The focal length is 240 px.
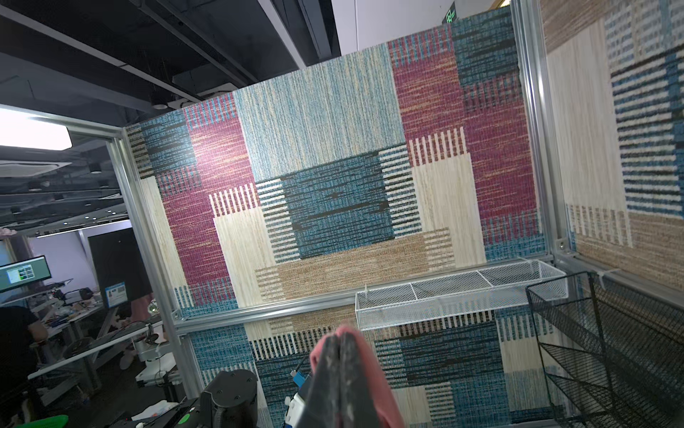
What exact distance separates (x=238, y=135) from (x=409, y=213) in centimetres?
47.2

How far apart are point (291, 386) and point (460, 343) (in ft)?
1.607

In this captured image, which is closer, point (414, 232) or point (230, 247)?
point (414, 232)

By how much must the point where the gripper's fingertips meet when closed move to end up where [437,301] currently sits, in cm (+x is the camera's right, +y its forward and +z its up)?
(22.4, 44.7, -13.9)

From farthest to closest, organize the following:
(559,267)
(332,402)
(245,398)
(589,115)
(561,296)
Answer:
(559,267), (561,296), (589,115), (245,398), (332,402)

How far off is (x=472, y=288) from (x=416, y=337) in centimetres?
20.4

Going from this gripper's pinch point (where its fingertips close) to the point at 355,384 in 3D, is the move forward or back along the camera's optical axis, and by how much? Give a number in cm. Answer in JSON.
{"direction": "back", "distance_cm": 2.7}

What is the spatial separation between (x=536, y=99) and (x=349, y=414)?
0.683 m

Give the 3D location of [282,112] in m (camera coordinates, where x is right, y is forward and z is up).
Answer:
(-0.139, 0.597, 0.228)

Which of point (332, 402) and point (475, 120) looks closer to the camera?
point (332, 402)

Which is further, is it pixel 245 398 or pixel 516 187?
pixel 516 187

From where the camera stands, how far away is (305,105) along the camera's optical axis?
0.589 m

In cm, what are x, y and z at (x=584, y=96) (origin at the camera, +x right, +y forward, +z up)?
(44.4, 43.2, 19.3)

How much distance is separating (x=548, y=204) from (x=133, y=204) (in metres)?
1.033

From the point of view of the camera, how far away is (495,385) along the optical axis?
2.118 feet

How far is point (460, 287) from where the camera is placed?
560mm

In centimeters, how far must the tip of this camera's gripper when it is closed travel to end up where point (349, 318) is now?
60.6

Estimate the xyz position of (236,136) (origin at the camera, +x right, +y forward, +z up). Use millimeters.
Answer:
(-260, 615, 179)

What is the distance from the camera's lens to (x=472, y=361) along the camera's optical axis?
0.642 m

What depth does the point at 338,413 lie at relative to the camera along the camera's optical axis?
67 mm

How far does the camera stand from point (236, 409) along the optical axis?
0.303m

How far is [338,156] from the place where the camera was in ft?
1.965

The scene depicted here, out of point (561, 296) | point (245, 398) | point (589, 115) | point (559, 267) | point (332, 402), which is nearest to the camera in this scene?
point (332, 402)

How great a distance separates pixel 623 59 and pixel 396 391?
80.0 cm

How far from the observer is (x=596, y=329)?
500mm

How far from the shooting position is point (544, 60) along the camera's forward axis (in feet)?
1.628

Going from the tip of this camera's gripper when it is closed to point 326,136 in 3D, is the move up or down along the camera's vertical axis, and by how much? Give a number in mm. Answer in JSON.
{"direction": "up", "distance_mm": 224}
